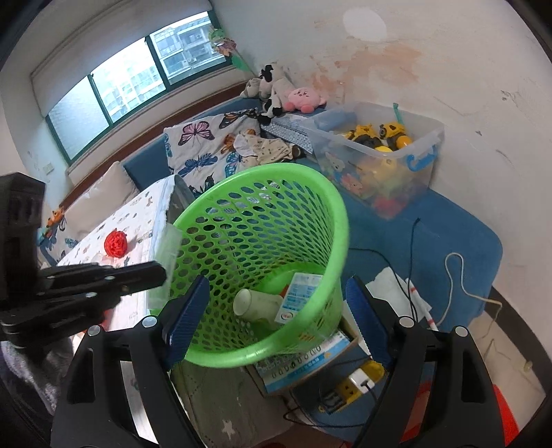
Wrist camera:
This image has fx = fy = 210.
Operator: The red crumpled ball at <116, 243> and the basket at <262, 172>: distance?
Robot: Taking depth into account, the red crumpled ball at <116, 243> and the basket at <262, 172> are 31.1 centimeters apart.
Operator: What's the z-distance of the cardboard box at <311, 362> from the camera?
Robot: The estimated depth of the cardboard box at <311, 362> from the camera is 33.8 centimeters.
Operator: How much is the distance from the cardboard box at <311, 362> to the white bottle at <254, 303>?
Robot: distance from the cardboard box at <311, 362> to the white bottle at <254, 303> is roughly 16.3 centimeters
